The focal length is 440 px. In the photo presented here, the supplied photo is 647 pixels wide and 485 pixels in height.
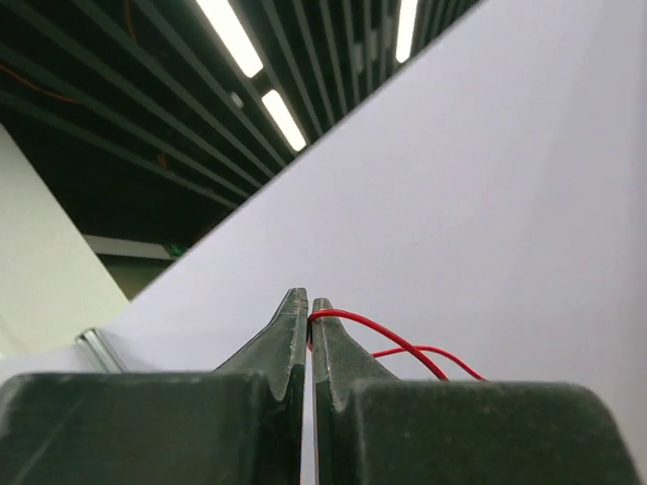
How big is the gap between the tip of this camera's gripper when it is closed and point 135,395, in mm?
117

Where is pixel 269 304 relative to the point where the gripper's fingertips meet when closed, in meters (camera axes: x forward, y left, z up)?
(0.572, 0.086, -0.083)

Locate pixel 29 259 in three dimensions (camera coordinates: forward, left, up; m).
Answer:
(1.158, 0.801, -0.046)

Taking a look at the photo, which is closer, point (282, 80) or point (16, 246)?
point (16, 246)

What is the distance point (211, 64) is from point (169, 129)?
45.0cm

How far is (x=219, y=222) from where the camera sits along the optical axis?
12.873 feet

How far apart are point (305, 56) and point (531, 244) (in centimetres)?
233.0

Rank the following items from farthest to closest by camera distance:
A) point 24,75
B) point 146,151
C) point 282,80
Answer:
point 282,80
point 146,151
point 24,75

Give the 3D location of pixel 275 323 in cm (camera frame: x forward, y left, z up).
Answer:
(11.1, 1.2, -2.1)

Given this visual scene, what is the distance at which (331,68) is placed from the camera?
9.877 feet

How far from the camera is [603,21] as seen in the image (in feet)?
2.272

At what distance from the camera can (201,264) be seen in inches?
29.10

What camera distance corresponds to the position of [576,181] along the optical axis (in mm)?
682

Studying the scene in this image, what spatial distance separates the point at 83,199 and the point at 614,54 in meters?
2.488

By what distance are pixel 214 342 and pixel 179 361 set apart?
0.234ft

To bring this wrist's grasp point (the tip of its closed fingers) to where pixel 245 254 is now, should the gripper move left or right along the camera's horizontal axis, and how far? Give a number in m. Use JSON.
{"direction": "left", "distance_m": 0.128}

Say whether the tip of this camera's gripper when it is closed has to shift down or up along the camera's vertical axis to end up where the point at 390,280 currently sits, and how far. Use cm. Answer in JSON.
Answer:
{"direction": "down", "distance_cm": 4.1}

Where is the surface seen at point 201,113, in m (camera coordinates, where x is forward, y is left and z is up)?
(2.399, 0.676, 0.711)

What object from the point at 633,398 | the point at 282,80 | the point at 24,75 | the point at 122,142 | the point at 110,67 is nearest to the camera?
the point at 633,398

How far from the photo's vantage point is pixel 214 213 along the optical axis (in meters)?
3.716

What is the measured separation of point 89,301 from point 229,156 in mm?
1945

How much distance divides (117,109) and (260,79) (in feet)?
2.829

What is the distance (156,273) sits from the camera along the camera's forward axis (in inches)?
123.42

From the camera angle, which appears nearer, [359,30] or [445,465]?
[445,465]

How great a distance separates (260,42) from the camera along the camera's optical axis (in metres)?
2.260

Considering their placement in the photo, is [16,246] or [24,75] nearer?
[16,246]

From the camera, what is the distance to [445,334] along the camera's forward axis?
68.7 centimetres
